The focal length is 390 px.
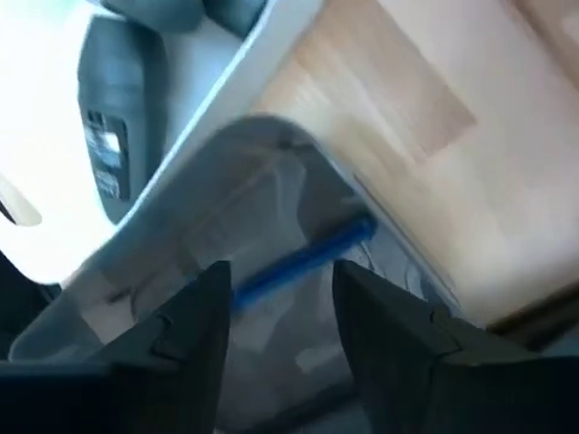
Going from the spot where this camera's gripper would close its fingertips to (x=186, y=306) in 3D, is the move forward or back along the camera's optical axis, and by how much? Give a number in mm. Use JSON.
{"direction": "back", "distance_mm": 35}

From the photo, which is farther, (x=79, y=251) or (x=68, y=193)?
(x=68, y=193)

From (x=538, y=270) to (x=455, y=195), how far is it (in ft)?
0.158

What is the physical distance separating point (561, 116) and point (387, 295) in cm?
13.6

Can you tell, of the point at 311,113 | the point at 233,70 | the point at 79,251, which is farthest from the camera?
the point at 311,113

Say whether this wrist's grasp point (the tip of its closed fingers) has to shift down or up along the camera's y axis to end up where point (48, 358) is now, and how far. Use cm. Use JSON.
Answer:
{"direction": "down", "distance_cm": 5.7}

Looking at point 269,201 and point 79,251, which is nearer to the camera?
point 79,251

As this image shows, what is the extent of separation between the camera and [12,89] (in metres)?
0.224

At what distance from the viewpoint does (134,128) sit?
7.26 inches

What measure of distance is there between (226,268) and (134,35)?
0.132 meters

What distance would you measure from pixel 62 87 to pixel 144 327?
22.8 cm

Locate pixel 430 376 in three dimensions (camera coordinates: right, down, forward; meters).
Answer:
(0.022, 0.025, 0.063)

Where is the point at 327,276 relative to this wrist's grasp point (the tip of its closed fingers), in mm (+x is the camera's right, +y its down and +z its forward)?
(20, 14, 102)

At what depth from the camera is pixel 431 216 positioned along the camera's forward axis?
0.626 ft

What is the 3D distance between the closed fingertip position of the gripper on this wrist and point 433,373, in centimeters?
5.3

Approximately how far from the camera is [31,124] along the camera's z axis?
0.778 feet

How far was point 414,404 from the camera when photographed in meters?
0.068

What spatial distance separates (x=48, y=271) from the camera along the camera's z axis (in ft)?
0.528

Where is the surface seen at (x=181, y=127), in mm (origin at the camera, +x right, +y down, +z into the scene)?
(-59, -49, 209)

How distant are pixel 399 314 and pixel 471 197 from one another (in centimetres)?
12.9

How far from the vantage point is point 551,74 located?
165mm

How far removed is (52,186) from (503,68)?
229 millimetres

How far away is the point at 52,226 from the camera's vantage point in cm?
18.4

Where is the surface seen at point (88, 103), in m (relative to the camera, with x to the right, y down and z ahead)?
(-0.100, -0.057, 0.185)

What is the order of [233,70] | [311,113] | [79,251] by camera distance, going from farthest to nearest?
1. [311,113]
2. [79,251]
3. [233,70]

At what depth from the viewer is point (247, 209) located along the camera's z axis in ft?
0.707

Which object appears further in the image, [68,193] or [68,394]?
[68,193]
